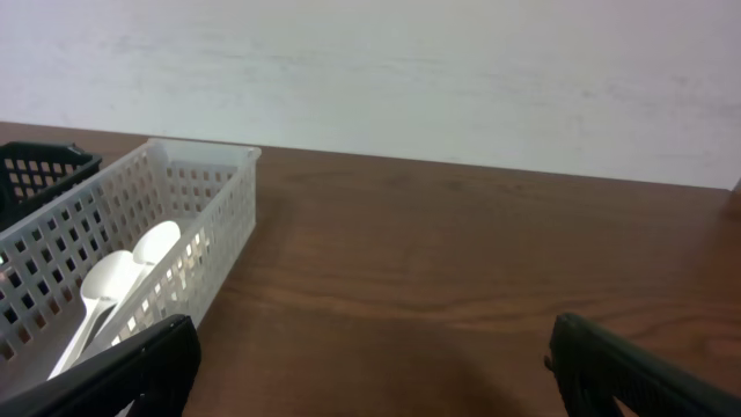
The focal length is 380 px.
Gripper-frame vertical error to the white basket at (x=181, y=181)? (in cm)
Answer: 7.1 down
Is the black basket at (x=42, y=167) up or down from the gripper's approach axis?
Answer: down
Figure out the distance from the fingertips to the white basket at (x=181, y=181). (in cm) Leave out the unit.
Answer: 37.1
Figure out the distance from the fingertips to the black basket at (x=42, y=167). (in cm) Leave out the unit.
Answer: 42.8
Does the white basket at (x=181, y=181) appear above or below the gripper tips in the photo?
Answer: above
